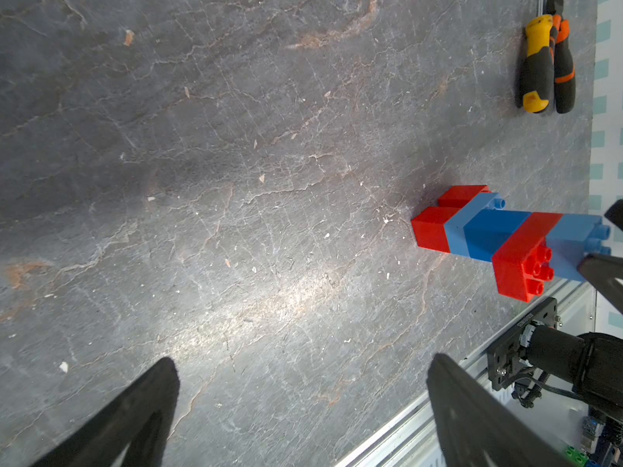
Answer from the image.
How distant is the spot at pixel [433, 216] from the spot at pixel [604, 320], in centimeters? 67.0 cm.
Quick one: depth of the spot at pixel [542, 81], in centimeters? 34.8 cm.
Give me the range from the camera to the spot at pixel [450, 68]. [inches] 11.6 in.
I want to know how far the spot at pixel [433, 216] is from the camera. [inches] 10.9 in.
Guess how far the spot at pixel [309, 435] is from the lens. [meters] 0.253 m.
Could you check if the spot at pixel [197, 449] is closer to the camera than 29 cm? Yep.
